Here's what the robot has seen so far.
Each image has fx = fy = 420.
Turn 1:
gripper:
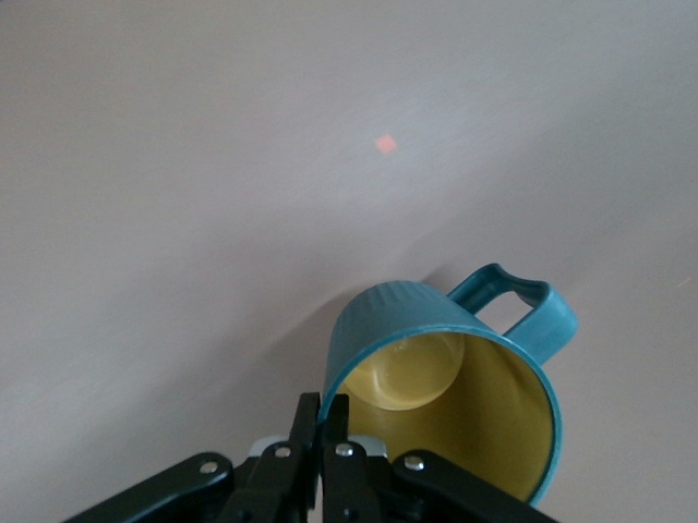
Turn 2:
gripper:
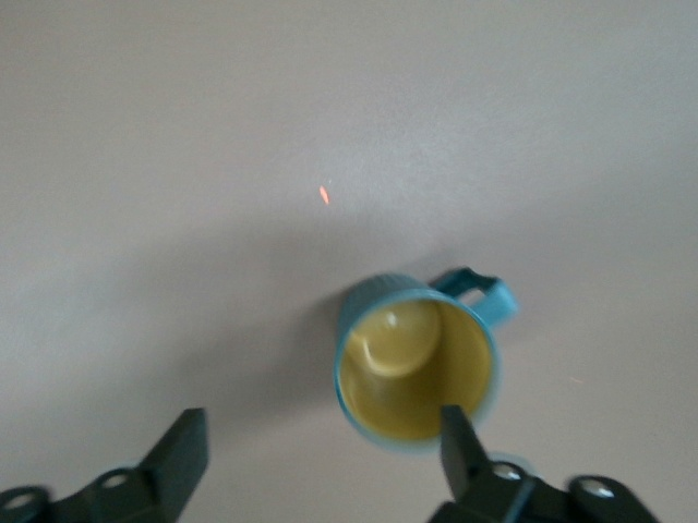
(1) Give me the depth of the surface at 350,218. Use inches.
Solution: 11.7
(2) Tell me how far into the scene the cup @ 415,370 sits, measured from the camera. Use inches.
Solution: 11.8
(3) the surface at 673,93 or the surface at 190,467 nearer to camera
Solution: surface at 190,467
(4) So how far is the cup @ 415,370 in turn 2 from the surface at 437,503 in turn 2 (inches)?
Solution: 4.5
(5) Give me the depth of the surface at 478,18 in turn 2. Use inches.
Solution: 11.2
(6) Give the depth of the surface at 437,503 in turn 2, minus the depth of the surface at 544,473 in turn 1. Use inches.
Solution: 6.9
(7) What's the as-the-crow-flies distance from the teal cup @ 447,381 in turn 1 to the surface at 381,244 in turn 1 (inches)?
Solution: 4.0
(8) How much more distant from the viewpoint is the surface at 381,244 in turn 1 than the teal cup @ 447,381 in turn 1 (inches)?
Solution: 2.2
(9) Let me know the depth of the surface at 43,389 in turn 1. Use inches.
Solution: 11.3
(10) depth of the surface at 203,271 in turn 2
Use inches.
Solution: 11.7
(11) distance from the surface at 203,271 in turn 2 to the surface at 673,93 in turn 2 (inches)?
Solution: 13.9
